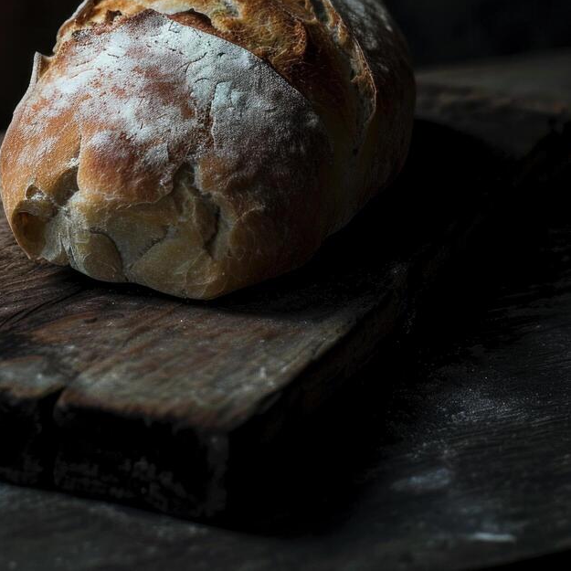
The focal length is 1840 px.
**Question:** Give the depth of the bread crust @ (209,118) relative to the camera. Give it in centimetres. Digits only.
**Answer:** 75.4

